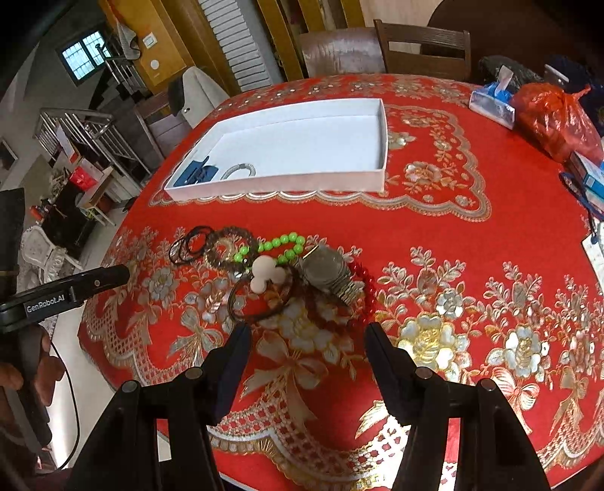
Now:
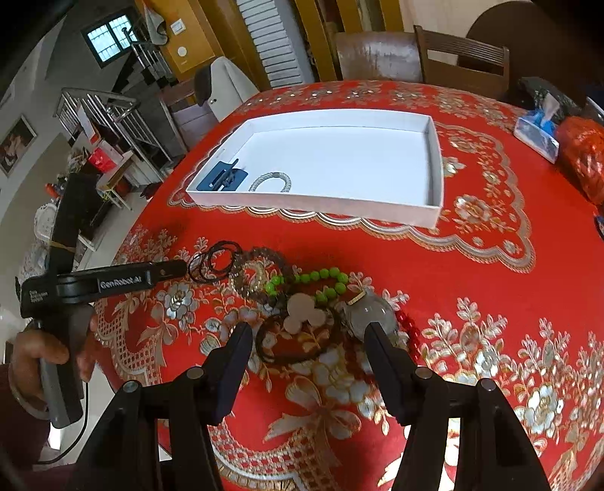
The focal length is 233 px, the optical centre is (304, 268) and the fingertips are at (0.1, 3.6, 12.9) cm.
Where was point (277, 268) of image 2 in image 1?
[244, 241]
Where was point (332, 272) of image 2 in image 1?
[291, 237]
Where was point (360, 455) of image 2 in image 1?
[331, 405]
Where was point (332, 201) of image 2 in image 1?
[290, 178]
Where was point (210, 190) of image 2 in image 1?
[185, 184]
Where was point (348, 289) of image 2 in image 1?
[305, 249]
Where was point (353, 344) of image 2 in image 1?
[313, 294]
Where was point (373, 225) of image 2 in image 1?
[327, 196]
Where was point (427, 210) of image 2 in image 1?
[372, 174]
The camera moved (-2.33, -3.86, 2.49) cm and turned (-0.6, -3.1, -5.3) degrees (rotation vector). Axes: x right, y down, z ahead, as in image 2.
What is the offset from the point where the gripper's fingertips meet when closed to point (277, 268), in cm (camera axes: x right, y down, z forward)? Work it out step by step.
In image 1: (244, 241)
Lens distortion: small
With the camera's turn undone = (244, 241) rotated by (0.6, 3.1, 5.3) degrees = (260, 234)
Shift in y = 234 - 268 = -34 px
Pixels from centre = 234 - 268 = -34 px
Depth = (focal length · move down - pixels from centre · move ahead) / shift = (233 · (-3.86) - (-34) · 2.49) / (-34) = (-899.38 - (-84.66)) / (-34) = -814.72 / (-34) = 24.0 cm
Right of the camera = (x - centre x) · depth / focal length = (277 - 304) · 24.0 / 233 = -2.8 cm
Down from the camera = (y - centre y) · depth / focal length = (268 - 268) · 24.0 / 233 = 0.0 cm
From the fingertips = (right, down, depth) - fingertips = (-2.8, 0.0, 24.0) - (0.1, 3.6, 12.9) = (-2.9, -3.6, 11.1) cm
Would the fingertips close on that exact spot? no
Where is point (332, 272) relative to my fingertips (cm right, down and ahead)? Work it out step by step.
In image 1: (291, 237)
Lens distortion: small
With the camera's turn undone = (291, 237) rotated by (0.6, 3.1, 5.3) degrees = (307, 234)
Shift in y = 234 - 272 = -38 px
Pixels from centre = 234 - 268 = -34 px
Depth = (focal length · move down - pixels from centre · move ahead) / shift = (233 · (-3.86) - (-34) · 2.49) / (-38) = (-899.38 - (-84.66)) / (-38) = -814.72 / (-38) = 21.4 cm
Right of the camera = (x - centre x) · depth / focal length = (332 - 304) · 21.4 / 233 = 2.6 cm
Down from the camera = (y - centre y) · depth / focal length = (272 - 268) · 21.4 / 233 = 0.4 cm
From the fingertips = (right, down, depth) - fingertips = (2.6, 0.4, 21.4) - (0.1, 3.6, 12.9) = (2.5, -3.2, 8.5) cm
Would the fingertips close on that exact spot? no
